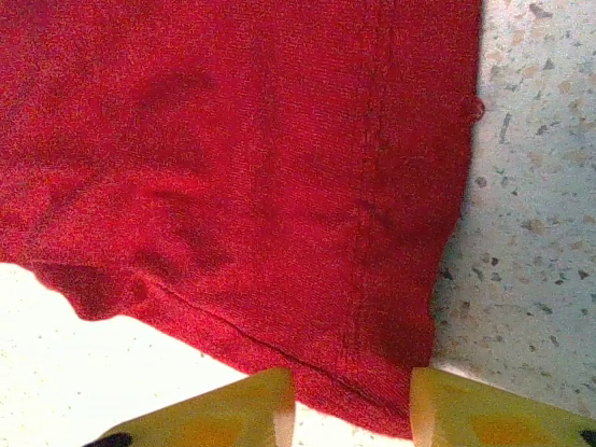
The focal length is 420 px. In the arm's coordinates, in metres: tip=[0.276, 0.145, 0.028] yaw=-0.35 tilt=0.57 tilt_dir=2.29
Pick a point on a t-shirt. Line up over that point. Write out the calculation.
T-shirt: at (247, 153)
Where the gripper would land: (377, 363)
Offset right in the picture ≈ -0.038 m
Offset up in the picture ≈ 0.051 m
Picture right, in the arm's axes = (cos(yaw), sin(yaw)) = (cos(-0.35), sin(-0.35)) = (0.939, -0.343)
Picture up, in the arm's axes = (-sin(yaw), cos(yaw)) = (0.343, 0.939)
Move = offset right * picture right + offset up * picture up = -0.038 * (0.939, -0.343) + 0.051 * (0.343, 0.939) = (-0.018, 0.061) m
Goal = tip + move = (0.276, 0.145) + (-0.018, 0.061) = (0.258, 0.206) m
Distance to move = sqrt((-0.018)^2 + 0.061^2) = 0.064 m
Lined up to begin with (within 0.02 m)? 0.064 >= 0.02, so no
